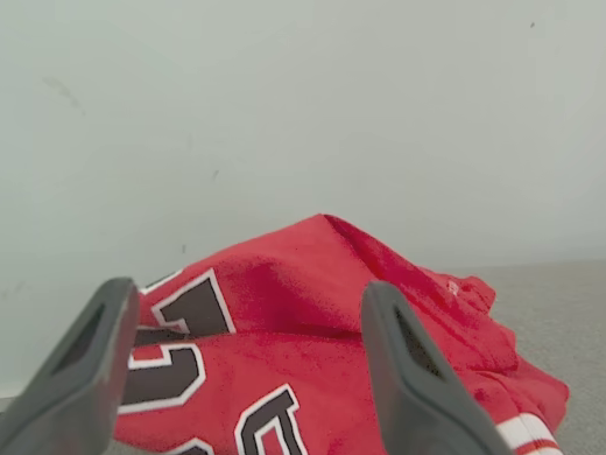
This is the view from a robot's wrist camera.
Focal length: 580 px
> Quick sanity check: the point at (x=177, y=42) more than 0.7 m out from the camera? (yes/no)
no
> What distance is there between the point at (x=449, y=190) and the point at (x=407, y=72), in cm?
17.1 cm
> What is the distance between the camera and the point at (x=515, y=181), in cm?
78.2 cm
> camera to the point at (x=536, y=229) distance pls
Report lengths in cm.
83.6 cm
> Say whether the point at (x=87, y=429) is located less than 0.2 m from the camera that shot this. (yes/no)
yes
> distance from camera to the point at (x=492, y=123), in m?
0.727 m
